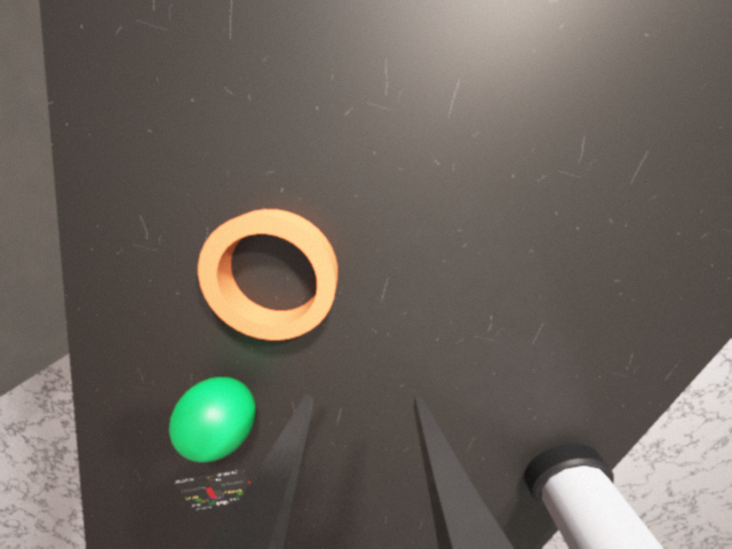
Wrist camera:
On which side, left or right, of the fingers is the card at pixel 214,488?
left
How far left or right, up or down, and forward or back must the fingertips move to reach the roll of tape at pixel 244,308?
left by 10.0 cm, then up by 1.5 cm, then forward by 8.6 cm
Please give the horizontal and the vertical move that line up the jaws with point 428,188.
right by 4.9 cm, then up by 11.0 cm
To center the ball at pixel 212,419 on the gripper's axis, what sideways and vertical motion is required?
left by 12.0 cm, then down by 6.3 cm
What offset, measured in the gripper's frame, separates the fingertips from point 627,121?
right by 18.7 cm, then up by 15.5 cm, then forward by 10.1 cm
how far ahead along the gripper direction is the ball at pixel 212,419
4.6 cm
